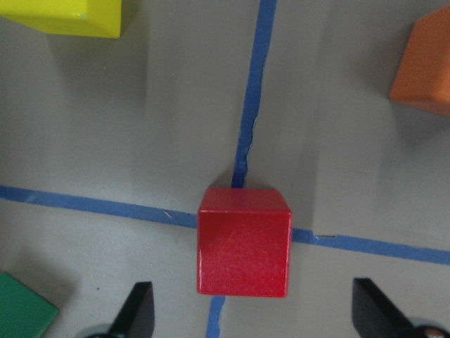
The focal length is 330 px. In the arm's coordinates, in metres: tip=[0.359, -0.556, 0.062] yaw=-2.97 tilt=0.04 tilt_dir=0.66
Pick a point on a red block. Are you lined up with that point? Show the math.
Red block: at (244, 235)
Spot straight below the gripper: (250, 277)
Offset right in the image ~ -0.003 m
Offset up in the image ~ 0.023 m
Image right, in the arm's axes = (cos(yaw), sin(yaw)) = (cos(-2.97), sin(-2.97)) = (-0.985, -0.171)
Image up, in the arm's axes = (-sin(yaw), cos(yaw)) = (0.171, -0.985)
Move = offset right * image right + offset up * image up = -0.003 * (-0.985, -0.171) + 0.023 * (0.171, -0.985) = (0.007, -0.022) m
Target = tip + move = (0.359, -0.556) + (0.007, -0.022) = (0.366, -0.578) m
Length of the move = sqrt(0.007**2 + (-0.022)**2) = 0.023 m
Lined up (within 0.02 m)? 0.023 >= 0.02, so no
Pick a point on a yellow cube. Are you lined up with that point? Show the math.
Yellow cube: at (86, 17)
Spot straight below the gripper: (250, 277)
Offset right in the image ~ -0.078 m
Offset up in the image ~ 0.133 m
Image right, in the arm's axes = (cos(yaw), sin(yaw)) = (cos(-2.97), sin(-2.97)) = (-0.985, -0.171)
Image up, in the arm's axes = (-sin(yaw), cos(yaw)) = (0.171, -0.985)
Move = offset right * image right + offset up * image up = -0.078 * (-0.985, -0.171) + 0.133 * (0.171, -0.985) = (0.100, -0.118) m
Target = tip + move = (0.359, -0.556) + (0.100, -0.118) = (0.459, -0.674) m
Length of the move = sqrt(0.100**2 + (-0.118)**2) = 0.155 m
Lined up (within 0.02 m)? 0.155 >= 0.02, so no
